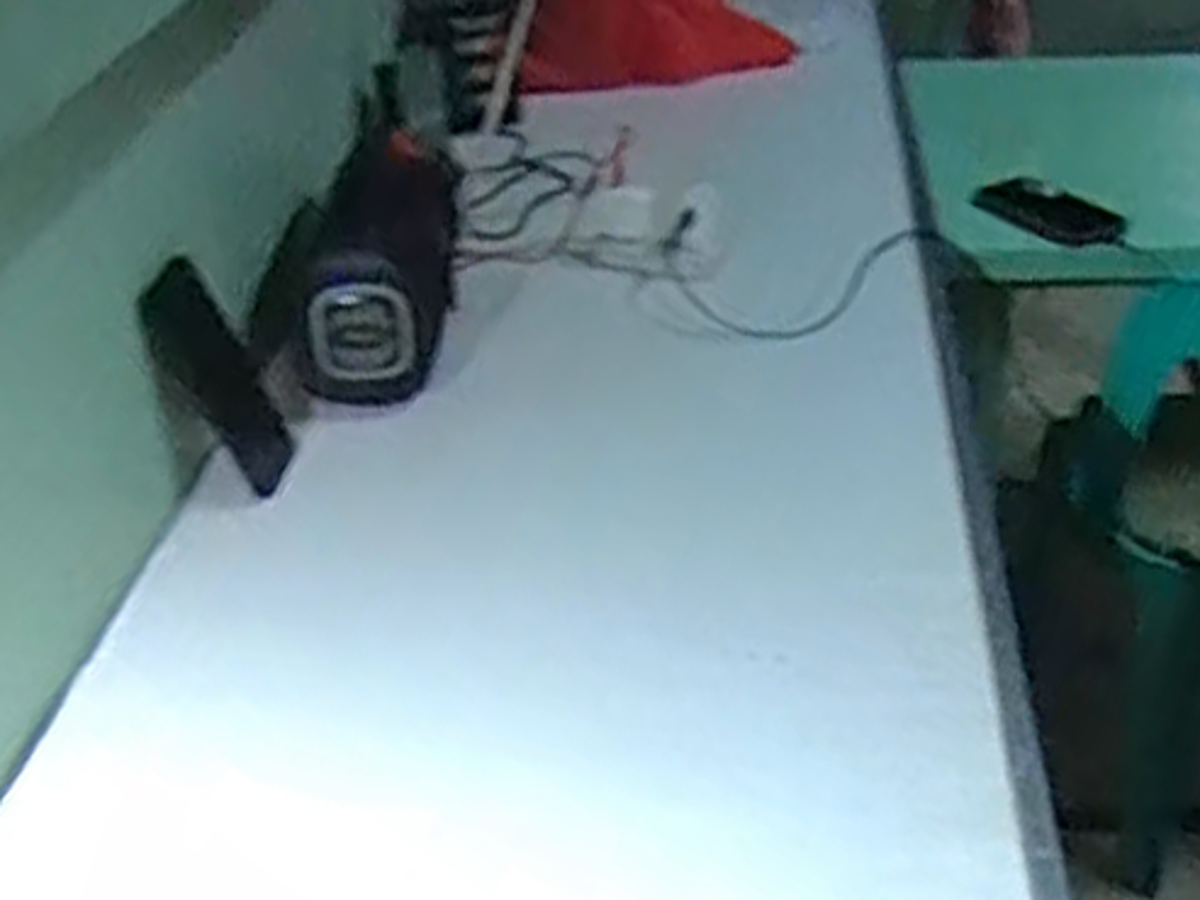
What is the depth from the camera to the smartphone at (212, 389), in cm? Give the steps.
Edge pixels: (153, 279), (281, 479)
Real size across the view ≈ 17.2 cm
Size in the image = √((281 − 153)² + (479 − 279)²) = 237 px
Focal length ≈ 1590 px
Depth = focal length × real size / size in the image = 1590 × 17.2 / 237 = 115.4 cm
